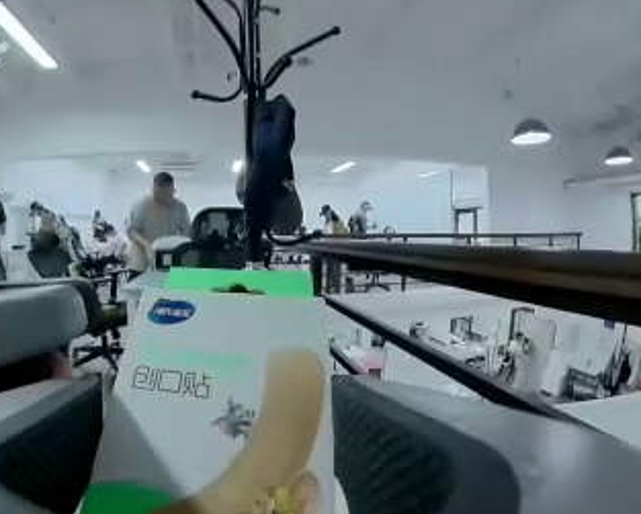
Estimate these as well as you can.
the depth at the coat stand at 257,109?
0.65 metres

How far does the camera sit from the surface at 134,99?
3.65 metres

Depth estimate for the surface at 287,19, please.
3.50 metres

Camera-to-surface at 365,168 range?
5.98 metres

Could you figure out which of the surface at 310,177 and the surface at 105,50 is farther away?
the surface at 310,177

